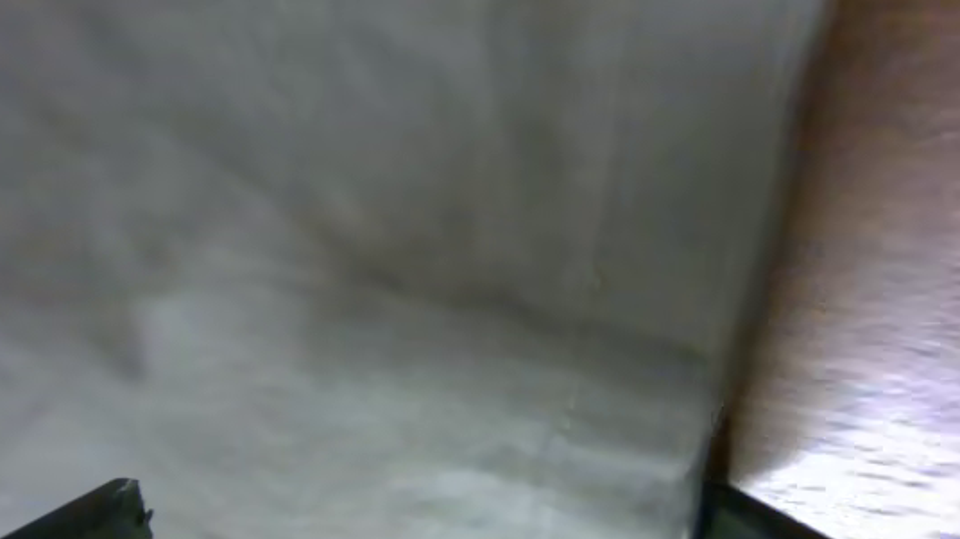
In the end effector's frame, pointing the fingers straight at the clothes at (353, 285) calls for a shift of 0.012 meters left and 0.030 meters up.
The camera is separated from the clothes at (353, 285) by 0.103 meters.
